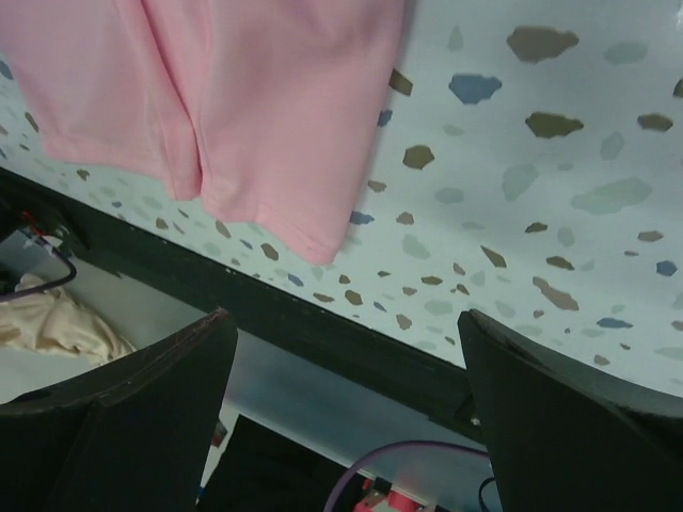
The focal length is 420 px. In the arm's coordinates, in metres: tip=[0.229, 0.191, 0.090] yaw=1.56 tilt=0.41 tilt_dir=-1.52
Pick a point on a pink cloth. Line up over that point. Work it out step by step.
Pink cloth: at (240, 101)
Going straight down, the gripper lands at: (419, 171)
Gap right in the image ≈ -0.094 m
Gap up in the image ≈ 0.015 m
Image right, in the arm's axes = (cos(yaw), sin(yaw)) = (cos(1.56), sin(1.56)) = (0.011, 1.000)
Image up, in the arm's axes = (-sin(yaw), cos(yaw)) = (-1.000, 0.011)
Move = gap right × image right + gap up × image up = -0.094 × (0.011, 1.000) + 0.015 × (-1.000, 0.011) = (-0.016, -0.094) m
Goal = tip + move = (0.229, 0.191) + (-0.016, -0.094) = (0.213, 0.097) m
Length of the move = √((-0.016)² + (-0.094)²) = 0.095 m
Lined up already (within 0.02 m)? 0.095 ≥ 0.02, so no
